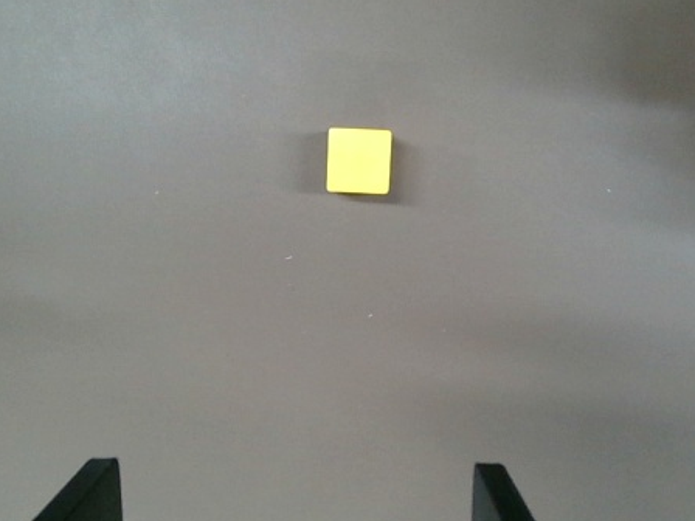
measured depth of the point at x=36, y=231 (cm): 53
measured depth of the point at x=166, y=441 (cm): 56
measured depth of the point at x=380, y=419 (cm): 55
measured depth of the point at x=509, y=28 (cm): 49
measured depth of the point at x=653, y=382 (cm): 54
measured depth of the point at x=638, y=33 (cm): 49
